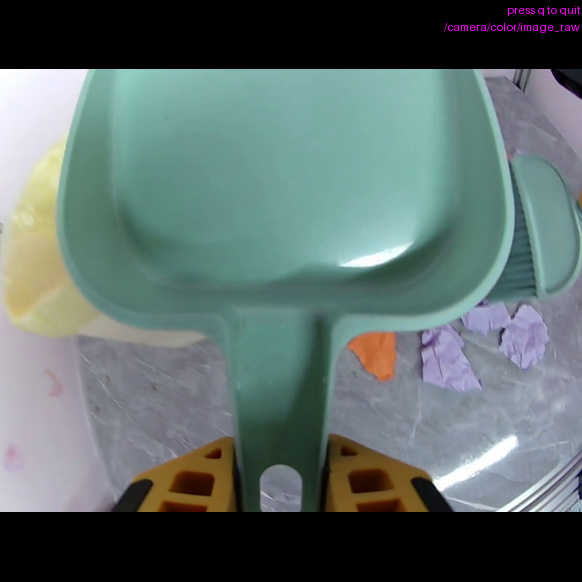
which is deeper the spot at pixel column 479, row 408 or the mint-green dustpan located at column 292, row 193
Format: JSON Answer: {"estimate": "spot at pixel column 479, row 408"}
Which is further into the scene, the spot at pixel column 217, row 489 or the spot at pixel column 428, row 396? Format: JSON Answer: {"estimate": "spot at pixel column 428, row 396"}
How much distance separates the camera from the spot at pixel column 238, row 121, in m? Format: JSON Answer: {"estimate_m": 0.092}
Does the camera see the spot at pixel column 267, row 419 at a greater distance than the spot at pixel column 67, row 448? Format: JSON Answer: {"estimate": false}
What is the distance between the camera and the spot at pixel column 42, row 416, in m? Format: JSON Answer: {"estimate_m": 0.375}
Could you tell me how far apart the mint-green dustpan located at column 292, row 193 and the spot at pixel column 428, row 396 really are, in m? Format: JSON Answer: {"estimate_m": 0.327}
